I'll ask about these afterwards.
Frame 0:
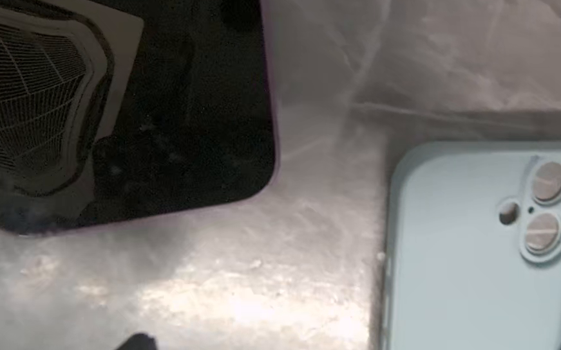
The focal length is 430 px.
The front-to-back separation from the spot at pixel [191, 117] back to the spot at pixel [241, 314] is 2.7 cm.
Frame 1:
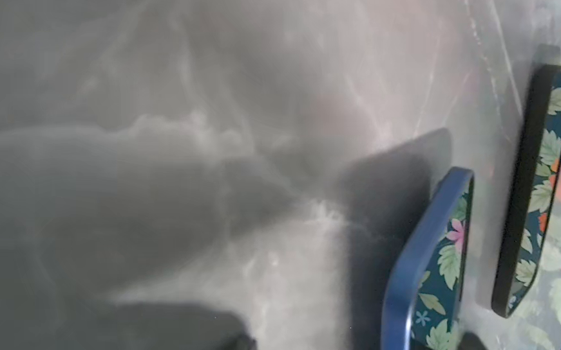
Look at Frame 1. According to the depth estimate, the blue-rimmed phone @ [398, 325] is 11.0 cm from the camera.
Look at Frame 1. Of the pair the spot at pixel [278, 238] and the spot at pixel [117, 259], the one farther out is the spot at pixel [278, 238].
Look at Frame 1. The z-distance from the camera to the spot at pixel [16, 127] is 6.3 cm.
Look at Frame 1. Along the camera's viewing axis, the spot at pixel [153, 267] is 8.4 cm out.
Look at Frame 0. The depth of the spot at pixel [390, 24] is 11.8 cm.
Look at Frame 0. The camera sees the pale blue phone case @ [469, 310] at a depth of 14.9 cm.
